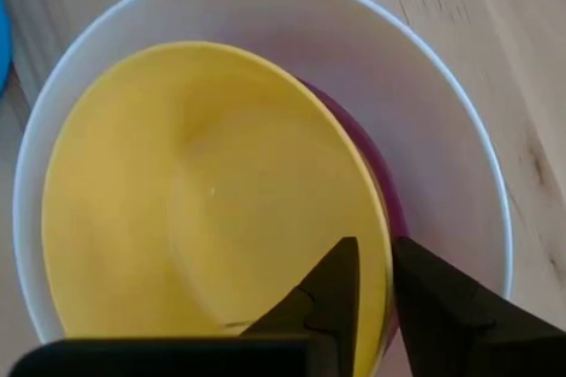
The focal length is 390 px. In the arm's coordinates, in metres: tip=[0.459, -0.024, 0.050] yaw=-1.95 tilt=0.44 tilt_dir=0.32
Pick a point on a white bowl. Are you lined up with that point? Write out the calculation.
White bowl: at (275, 11)
Where the gripper would land: (401, 227)
Error right in the image ≈ -0.031 m
Error up in the image ≈ 0.069 m
Image right, in the arm's axes = (cos(yaw), sin(yaw)) = (cos(-1.95), sin(-1.95)) = (-0.370, -0.929)
Image up, in the arm's axes = (-sin(yaw), cos(yaw)) = (0.929, -0.370)
Move = error right · image right + error up · image up = -0.031 · (-0.370, -0.929) + 0.069 · (0.929, -0.370) = (0.076, 0.003) m
New position = tip + move = (0.459, -0.024) + (0.076, 0.003) = (0.535, -0.021) m
Length of the move = √(0.076² + 0.003²) = 0.076 m
Lined up (within 0.02 m)? 0.076 ≥ 0.02, so no
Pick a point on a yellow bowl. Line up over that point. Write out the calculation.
Yellow bowl: at (208, 184)
Where the gripper would land: (401, 227)
Error right in the image ≈ -0.067 m
Error up in the image ≈ 0.017 m
Image right, in the arm's axes = (cos(yaw), sin(yaw)) = (cos(-1.95), sin(-1.95)) = (-0.370, -0.929)
Image up, in the arm's axes = (-sin(yaw), cos(yaw)) = (0.929, -0.370)
Move = error right · image right + error up · image up = -0.067 · (-0.370, -0.929) + 0.017 · (0.929, -0.370) = (0.041, 0.056) m
New position = tip + move = (0.459, -0.024) + (0.041, 0.056) = (0.500, 0.032) m
Length of the move = √(0.041² + 0.056²) = 0.069 m
Lined up already (within 0.02 m)? 0.069 ≥ 0.02, so no
